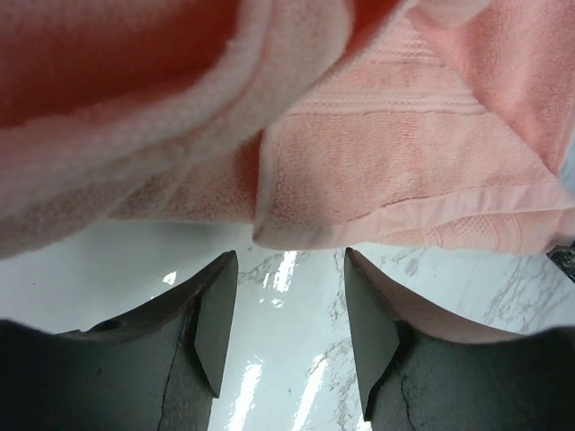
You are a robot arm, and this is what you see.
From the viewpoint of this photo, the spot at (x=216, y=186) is 12.8 cm away.
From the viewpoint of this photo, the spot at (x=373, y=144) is 16.3 cm away.
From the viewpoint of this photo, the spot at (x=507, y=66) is 18.2 cm away.
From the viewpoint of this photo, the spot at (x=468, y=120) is 19.1 cm away.
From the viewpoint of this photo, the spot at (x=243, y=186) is 13.2 cm away.
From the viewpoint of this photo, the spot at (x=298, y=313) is 19.4 cm away.
